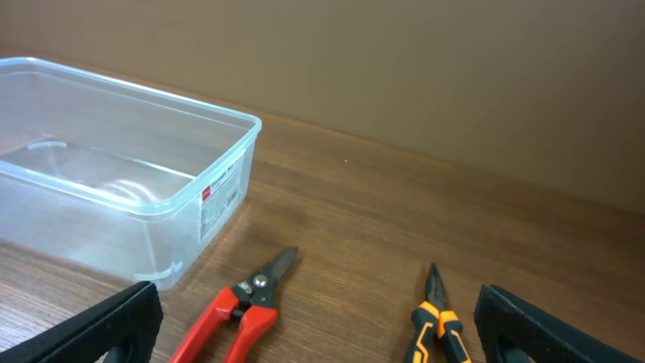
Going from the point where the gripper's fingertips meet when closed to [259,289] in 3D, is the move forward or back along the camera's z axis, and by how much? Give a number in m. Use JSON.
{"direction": "forward", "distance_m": 0.175}

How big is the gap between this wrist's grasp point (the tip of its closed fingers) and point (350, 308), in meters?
0.210

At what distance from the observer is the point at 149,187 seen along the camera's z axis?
37.9 centimetres

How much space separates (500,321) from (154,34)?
2.370 feet

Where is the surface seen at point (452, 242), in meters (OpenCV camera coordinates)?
(0.160, 0.075, 0.393)

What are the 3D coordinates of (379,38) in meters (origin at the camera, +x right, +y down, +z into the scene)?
(0.096, -0.227, 0.524)

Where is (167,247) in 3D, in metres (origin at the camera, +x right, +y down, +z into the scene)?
(-0.112, 0.050, 0.240)

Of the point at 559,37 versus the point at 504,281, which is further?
the point at 559,37

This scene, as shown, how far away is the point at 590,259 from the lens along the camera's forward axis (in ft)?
1.363

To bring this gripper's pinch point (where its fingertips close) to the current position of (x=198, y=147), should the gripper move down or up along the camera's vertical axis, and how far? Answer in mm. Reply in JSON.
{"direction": "up", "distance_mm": 74}

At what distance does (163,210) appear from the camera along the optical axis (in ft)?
0.702

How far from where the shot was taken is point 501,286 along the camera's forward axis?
13.57 inches

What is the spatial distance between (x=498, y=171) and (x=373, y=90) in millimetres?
268

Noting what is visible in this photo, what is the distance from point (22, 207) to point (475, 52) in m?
0.574

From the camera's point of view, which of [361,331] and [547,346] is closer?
[547,346]

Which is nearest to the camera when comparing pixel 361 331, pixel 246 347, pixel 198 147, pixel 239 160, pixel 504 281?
pixel 246 347

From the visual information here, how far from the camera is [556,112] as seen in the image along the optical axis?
512mm

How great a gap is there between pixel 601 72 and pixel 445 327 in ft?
1.518

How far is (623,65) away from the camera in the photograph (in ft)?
1.514

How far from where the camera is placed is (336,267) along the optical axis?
0.325 m

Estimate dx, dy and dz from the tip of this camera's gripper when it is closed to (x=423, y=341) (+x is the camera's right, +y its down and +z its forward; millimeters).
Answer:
(81, 89, 156)

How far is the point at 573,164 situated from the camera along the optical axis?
54.4 centimetres

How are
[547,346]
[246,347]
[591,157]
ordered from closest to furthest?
[547,346], [246,347], [591,157]

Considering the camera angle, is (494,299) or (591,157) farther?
(591,157)

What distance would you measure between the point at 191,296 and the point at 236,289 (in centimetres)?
3.7

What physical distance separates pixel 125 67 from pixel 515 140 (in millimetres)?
764

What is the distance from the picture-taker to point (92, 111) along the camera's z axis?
1.341 feet
